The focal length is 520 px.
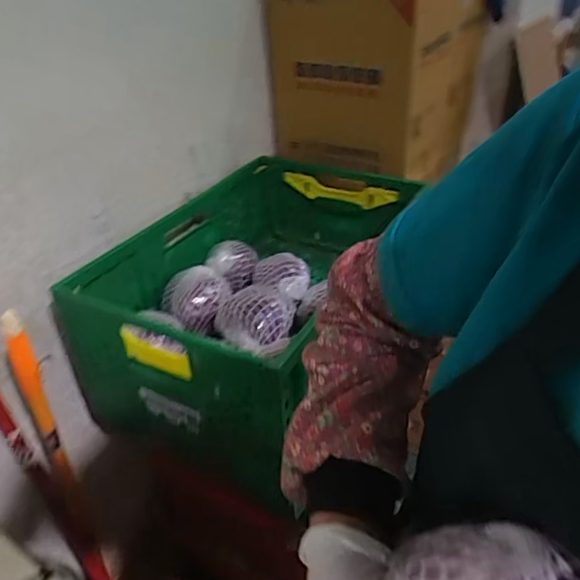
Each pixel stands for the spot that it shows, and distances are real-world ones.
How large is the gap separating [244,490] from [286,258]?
41.4cm

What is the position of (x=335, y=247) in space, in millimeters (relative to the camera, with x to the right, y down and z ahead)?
(103, -98, 1175)

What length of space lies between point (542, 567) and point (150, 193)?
2.774 ft

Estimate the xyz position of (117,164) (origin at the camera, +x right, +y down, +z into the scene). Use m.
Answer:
(-0.283, -0.206, 0.846)

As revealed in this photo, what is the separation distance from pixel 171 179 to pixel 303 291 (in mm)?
331

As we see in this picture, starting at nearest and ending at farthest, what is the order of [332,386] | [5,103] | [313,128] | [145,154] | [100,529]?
[332,386] < [5,103] < [145,154] < [100,529] < [313,128]

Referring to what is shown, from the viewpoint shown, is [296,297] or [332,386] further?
[296,297]

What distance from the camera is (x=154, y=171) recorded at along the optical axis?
3.072 ft

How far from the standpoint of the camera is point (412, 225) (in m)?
0.329

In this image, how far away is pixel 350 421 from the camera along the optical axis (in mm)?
351

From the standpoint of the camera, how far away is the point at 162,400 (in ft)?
2.494

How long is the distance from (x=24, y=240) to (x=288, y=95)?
788mm

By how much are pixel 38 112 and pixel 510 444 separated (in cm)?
67.7

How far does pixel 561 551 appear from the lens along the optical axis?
0.243m

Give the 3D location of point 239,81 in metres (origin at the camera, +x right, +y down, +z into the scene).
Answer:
(-0.115, -0.472, 1.166)

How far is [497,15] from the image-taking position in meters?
1.171

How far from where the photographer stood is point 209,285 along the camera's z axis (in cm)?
90.7

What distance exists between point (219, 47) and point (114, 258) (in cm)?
47.9

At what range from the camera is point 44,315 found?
85.7cm

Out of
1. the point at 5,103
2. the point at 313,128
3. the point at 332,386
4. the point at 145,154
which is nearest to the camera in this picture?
the point at 332,386

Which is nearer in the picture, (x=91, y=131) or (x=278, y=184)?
(x=91, y=131)

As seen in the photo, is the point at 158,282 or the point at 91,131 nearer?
the point at 91,131

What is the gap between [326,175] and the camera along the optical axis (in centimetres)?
107.4
